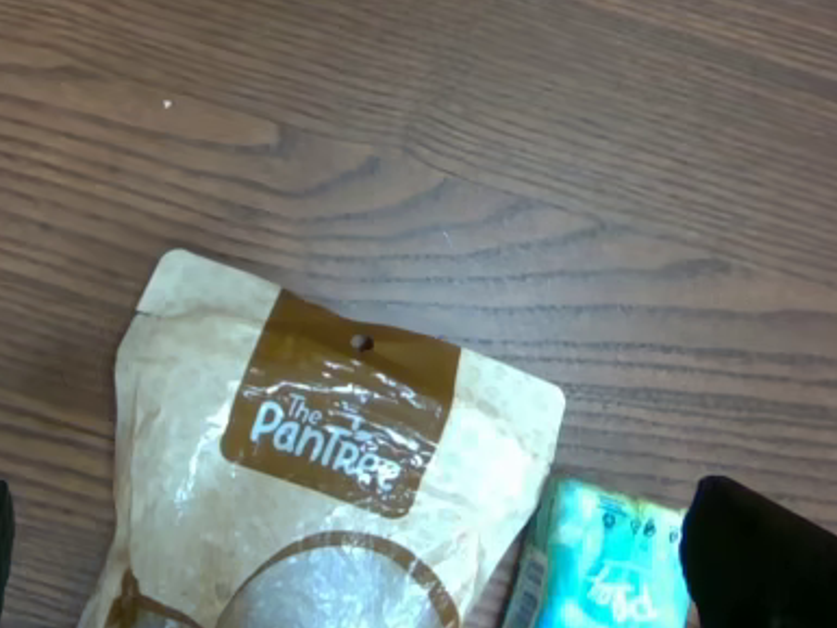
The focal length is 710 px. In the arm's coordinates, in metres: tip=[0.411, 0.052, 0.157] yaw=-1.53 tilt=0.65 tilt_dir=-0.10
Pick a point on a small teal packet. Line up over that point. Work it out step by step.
Small teal packet: pixel (603, 596)
Going straight down, the gripper lands at: (294, 439)
Offset right in the picture ≈ 0.102 m
Offset up in the picture ≈ -0.050 m
Picture right, in the arm's axes = (cos(yaw), sin(yaw)) = (cos(-1.53), sin(-1.53)) = (0.041, -0.999)
Picture up, in the arm's axes = (-sin(yaw), cos(yaw)) = (0.999, 0.041)
Move = offset right × picture right + offset up × picture up = 0.102 × (0.041, -0.999) + (-0.050) × (0.999, 0.041) = (-0.046, -0.104) m
Goal = tip + move = (0.411, 0.052) + (-0.046, -0.104) = (0.365, -0.052) m
Length of the move = √((-0.046)² + (-0.104)²) = 0.114 m
Lined up to begin with (within 0.02 m)? 0.114 ≥ 0.02, so no
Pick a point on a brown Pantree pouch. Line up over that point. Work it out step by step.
Brown Pantree pouch: pixel (335, 444)
Going straight down, the gripper lands at: (294, 439)
Offset right in the picture ≈ 0.014 m
Offset up in the picture ≈ -0.002 m
Picture right, in the arm's axes = (cos(yaw), sin(yaw)) = (cos(-1.53), sin(-1.53)) = (0.041, -0.999)
Picture up, in the arm's axes = (-sin(yaw), cos(yaw)) = (0.999, 0.041)
Move = offset right × picture right + offset up × picture up = 0.014 × (0.041, -0.999) + (-0.002) × (0.999, 0.041) = (-0.001, -0.014) m
Goal = tip + move = (0.411, 0.052) + (-0.001, -0.014) = (0.410, 0.038) m
Length of the move = √((-0.001)² + (-0.014)²) = 0.014 m
Lined up to begin with (within 0.02 m)? 0.014 < 0.02, so yes
